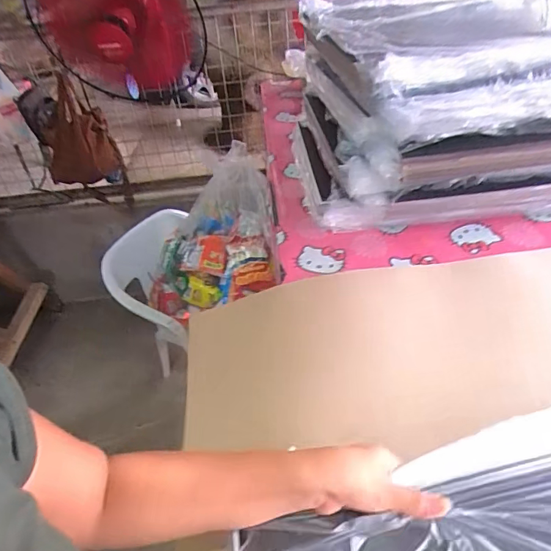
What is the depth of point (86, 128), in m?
1.534
